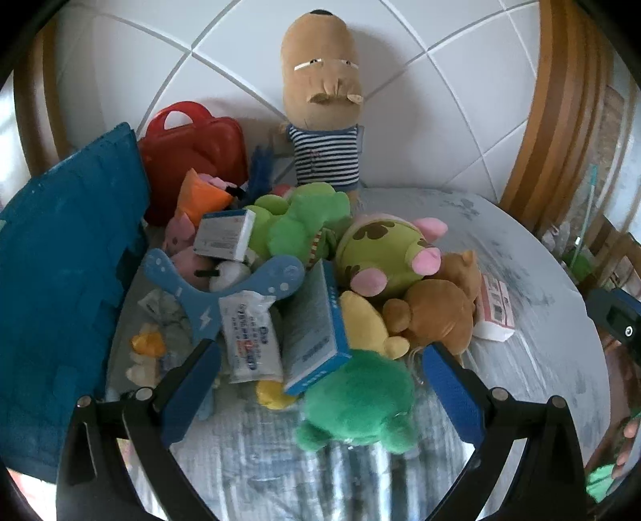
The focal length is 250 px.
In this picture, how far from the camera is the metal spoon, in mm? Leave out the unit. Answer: Not in frame
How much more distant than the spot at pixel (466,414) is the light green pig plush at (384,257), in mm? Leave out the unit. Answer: 252
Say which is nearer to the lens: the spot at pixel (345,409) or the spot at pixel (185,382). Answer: spot at pixel (185,382)
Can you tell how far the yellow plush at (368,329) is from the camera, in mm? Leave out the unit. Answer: 275
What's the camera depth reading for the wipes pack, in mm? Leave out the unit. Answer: 269
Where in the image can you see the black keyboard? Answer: Can't see any black keyboard
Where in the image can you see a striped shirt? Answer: (326,157)
